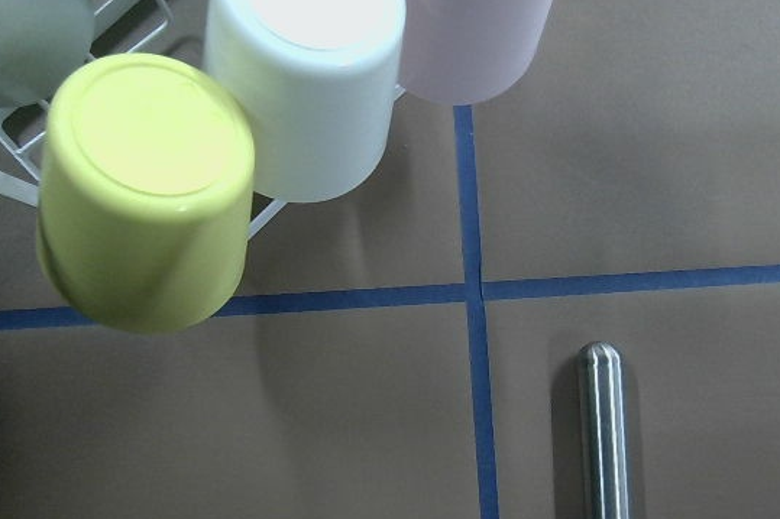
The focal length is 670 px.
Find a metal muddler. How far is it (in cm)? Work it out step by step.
Pixel: (599, 362)
Edges: (592, 516), (628, 514)
Apparent size = √((628 − 592)² + (516 − 514)²) = 36 px
Real size ≈ 1.8 cm
Depth = focal length × real size / apparent size = 670 × 1.8 / 36 = 33.5 cm
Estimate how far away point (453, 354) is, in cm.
35.3
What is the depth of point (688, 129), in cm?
36.3
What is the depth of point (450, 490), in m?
0.351
